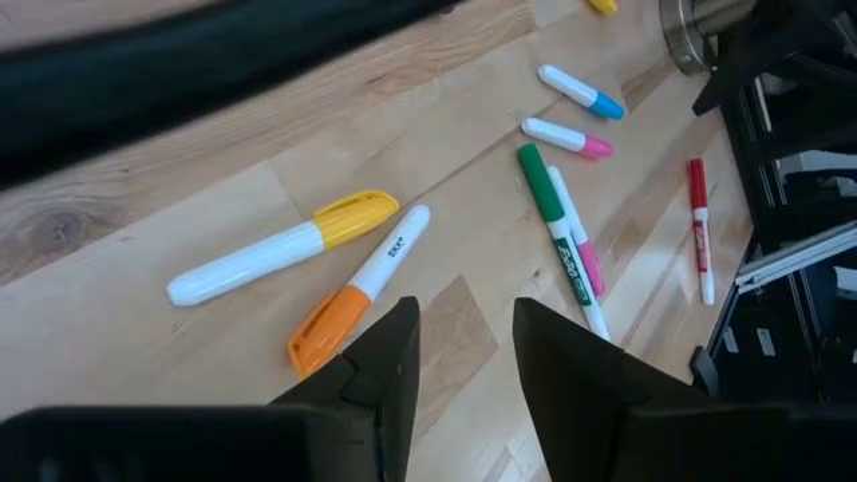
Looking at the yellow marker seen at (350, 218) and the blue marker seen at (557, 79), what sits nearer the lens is the yellow marker.
